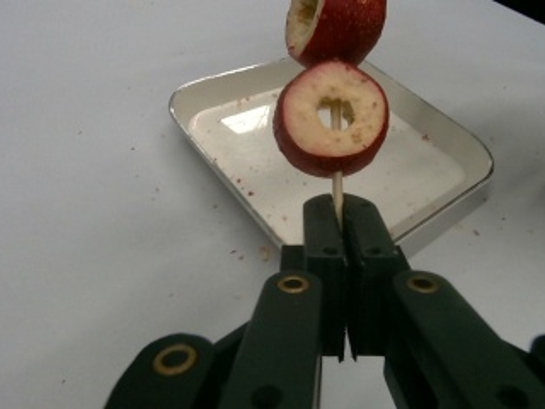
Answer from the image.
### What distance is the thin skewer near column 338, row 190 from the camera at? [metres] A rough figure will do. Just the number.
0.10

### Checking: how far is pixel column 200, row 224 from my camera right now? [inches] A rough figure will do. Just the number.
7

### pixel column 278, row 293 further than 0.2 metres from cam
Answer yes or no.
No.

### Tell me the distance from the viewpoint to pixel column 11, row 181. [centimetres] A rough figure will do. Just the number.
19

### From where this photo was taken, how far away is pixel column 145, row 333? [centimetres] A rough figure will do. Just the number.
14

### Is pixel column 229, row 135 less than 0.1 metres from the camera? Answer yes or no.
No.

